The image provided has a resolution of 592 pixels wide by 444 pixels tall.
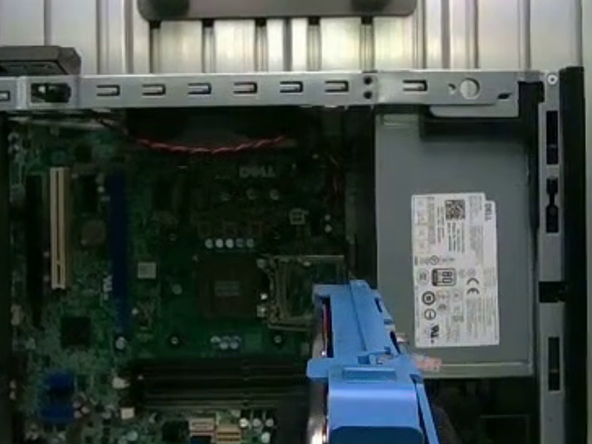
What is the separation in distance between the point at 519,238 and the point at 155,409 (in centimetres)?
29.1

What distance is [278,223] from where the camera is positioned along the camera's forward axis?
46.4cm

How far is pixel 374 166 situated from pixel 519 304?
0.332 feet

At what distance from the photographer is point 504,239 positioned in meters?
0.322

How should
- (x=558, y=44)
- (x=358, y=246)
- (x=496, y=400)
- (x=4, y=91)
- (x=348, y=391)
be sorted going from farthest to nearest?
(x=558, y=44) > (x=358, y=246) > (x=496, y=400) > (x=4, y=91) > (x=348, y=391)

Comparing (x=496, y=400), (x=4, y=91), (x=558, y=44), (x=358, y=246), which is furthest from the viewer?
(x=558, y=44)

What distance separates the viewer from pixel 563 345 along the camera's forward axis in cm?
31.5

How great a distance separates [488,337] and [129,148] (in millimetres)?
281

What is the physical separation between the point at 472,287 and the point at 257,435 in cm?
22.1

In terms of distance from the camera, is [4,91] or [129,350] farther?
[129,350]

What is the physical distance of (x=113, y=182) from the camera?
0.465 metres

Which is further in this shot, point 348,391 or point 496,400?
point 496,400

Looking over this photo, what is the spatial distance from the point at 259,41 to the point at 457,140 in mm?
215

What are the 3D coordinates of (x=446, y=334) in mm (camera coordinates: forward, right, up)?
(326, 76, -56)

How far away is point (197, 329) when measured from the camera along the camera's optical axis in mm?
472

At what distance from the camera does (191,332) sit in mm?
472

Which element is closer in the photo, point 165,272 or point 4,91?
point 4,91

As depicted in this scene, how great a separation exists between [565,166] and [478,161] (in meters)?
0.041

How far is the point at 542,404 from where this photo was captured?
31.8 cm

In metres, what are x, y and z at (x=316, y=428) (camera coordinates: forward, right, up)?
(0.132, 0.004, -0.042)

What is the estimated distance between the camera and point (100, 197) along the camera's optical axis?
1.528 feet

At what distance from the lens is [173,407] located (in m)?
0.472

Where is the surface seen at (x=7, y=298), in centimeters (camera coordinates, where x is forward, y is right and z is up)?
(47.1, -20.7, -5.4)
